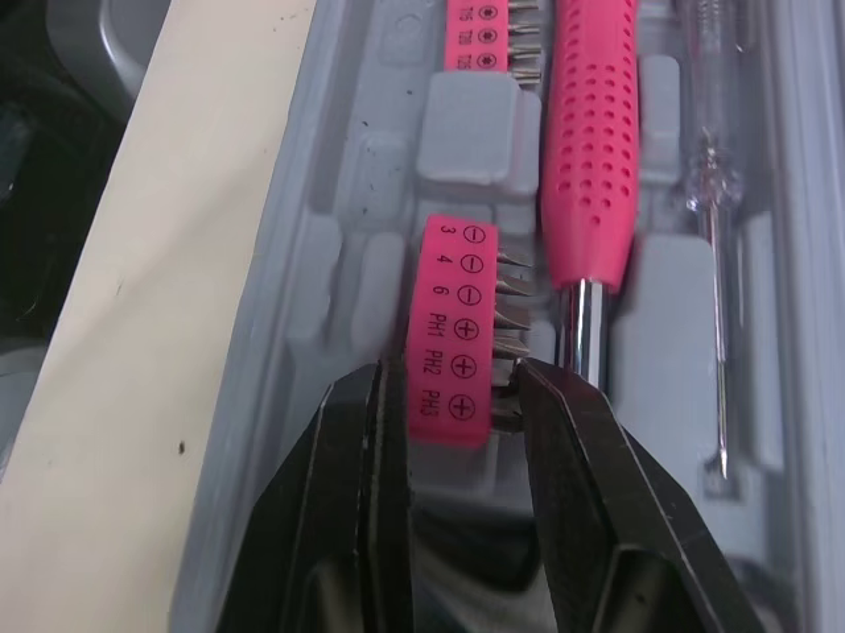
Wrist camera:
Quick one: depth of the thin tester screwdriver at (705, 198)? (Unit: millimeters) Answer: 121 millimeters.
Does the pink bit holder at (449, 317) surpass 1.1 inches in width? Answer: No.
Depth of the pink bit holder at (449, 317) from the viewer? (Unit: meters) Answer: 0.10 meters.
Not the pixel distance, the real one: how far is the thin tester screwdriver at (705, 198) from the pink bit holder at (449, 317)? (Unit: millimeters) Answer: 71 millimeters.
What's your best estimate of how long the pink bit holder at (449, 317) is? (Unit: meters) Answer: 0.05 meters.
